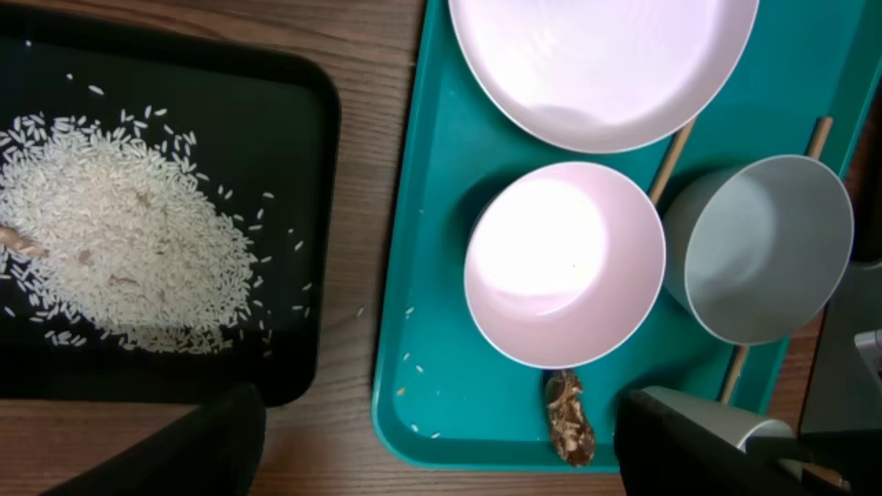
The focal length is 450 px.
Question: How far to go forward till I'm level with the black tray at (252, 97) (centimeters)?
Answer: 18.7 cm.

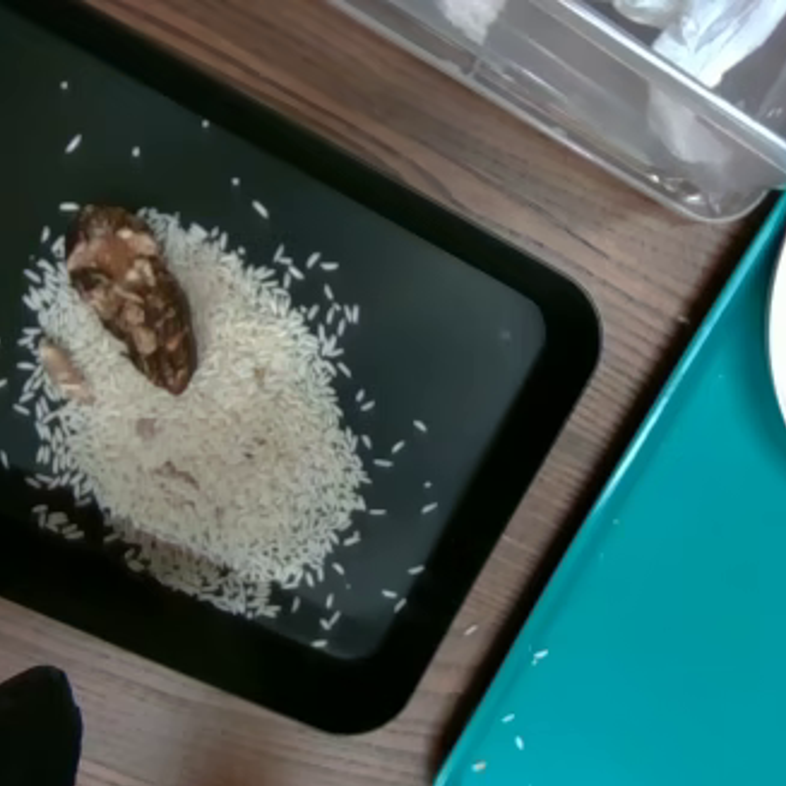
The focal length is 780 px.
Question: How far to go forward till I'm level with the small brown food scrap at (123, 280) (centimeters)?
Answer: 18.6 cm.

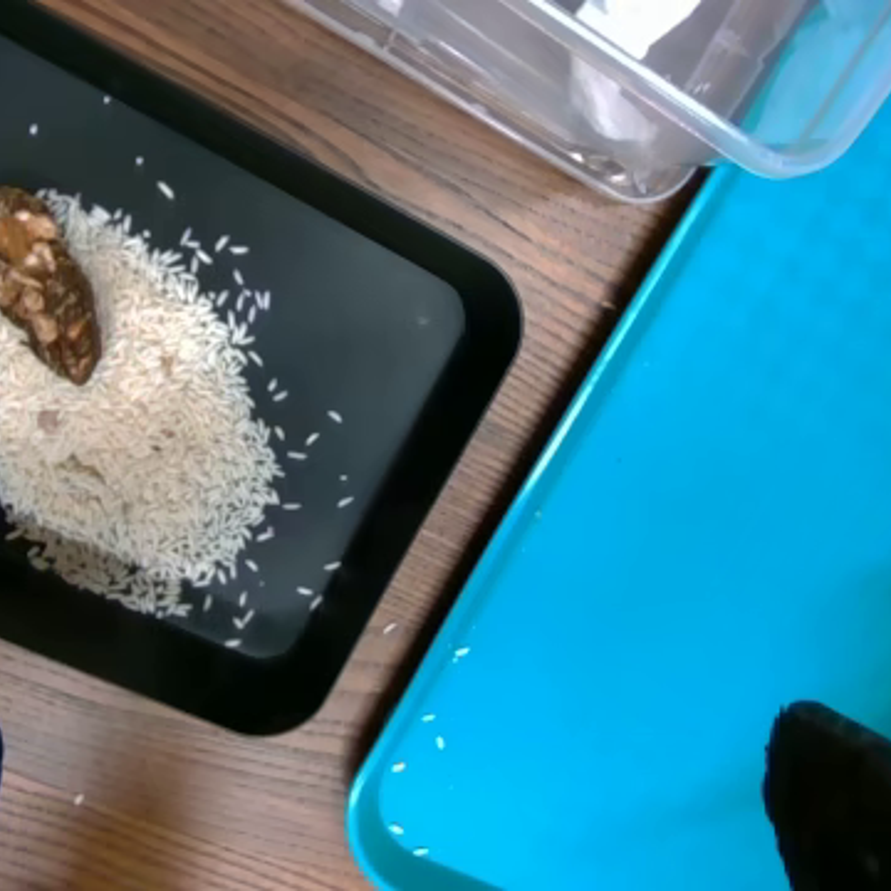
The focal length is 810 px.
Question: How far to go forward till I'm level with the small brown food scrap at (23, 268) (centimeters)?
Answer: 18.3 cm.

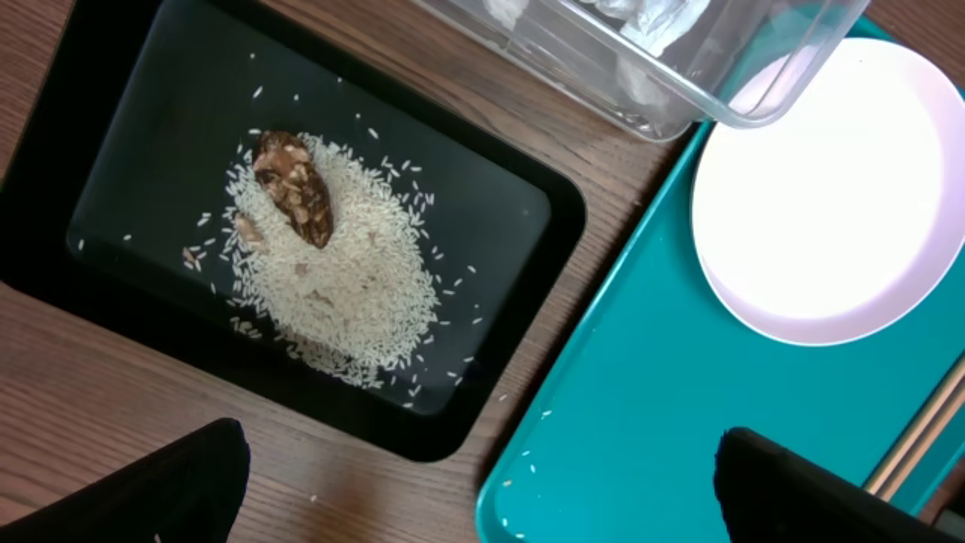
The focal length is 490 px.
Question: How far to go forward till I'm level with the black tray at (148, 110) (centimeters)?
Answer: 21.0 cm.

